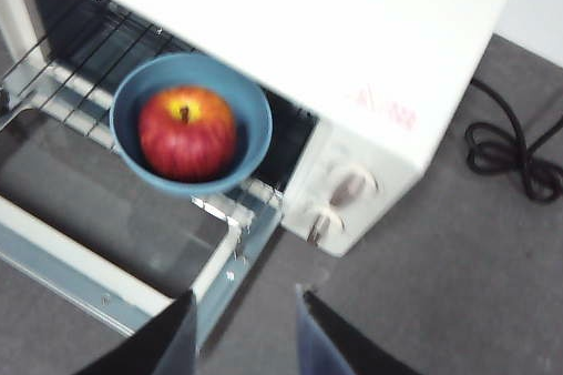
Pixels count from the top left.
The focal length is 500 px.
**Question:** In the camera view, which side of the apple at x=188, y=133, right or left, faces away from the gripper?
**Answer:** left

**Question:** If this photo were flipped horizontally, would the apple at x=188, y=133 appear on the left or right side of the gripper?
**Answer:** right

